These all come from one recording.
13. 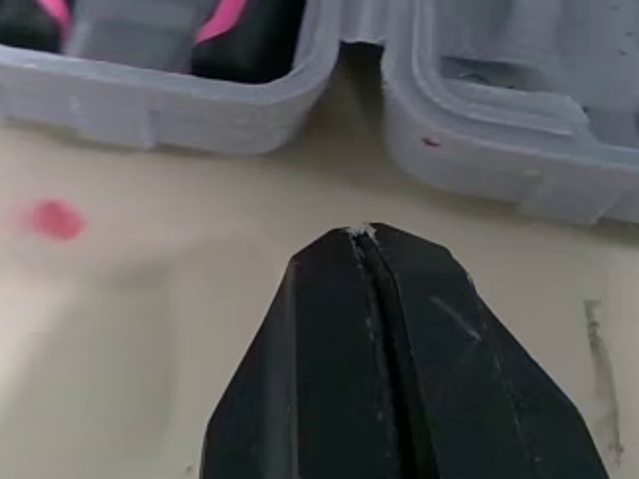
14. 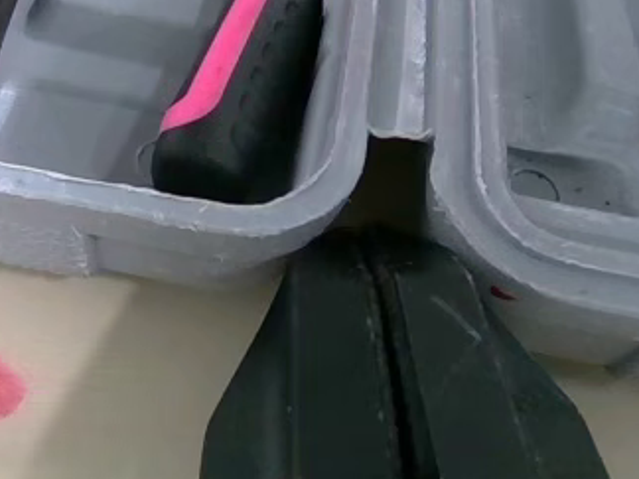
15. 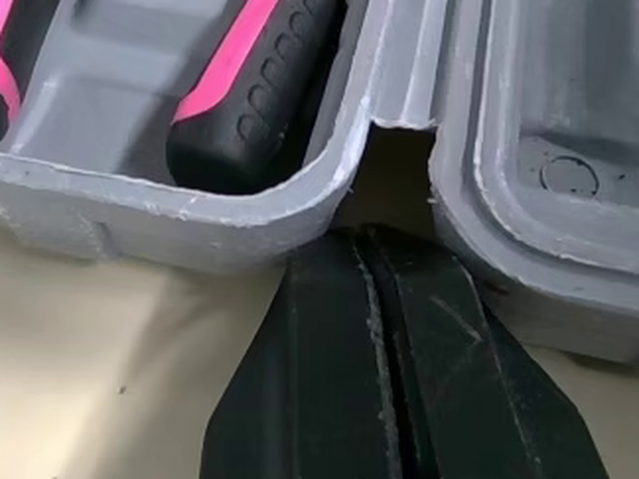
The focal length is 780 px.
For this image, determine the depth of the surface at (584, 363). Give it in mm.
97
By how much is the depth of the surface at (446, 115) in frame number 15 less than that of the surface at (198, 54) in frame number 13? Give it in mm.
37
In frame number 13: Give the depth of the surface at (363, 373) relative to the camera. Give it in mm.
68
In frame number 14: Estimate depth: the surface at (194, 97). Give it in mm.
88
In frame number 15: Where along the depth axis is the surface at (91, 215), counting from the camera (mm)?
85
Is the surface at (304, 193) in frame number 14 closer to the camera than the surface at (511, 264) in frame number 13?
yes
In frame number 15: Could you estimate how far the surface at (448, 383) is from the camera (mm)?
66
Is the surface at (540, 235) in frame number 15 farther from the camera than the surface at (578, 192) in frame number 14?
no
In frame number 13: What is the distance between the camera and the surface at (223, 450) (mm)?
65
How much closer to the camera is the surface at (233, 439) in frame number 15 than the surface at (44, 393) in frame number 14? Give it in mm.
22
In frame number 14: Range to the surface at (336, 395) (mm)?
66
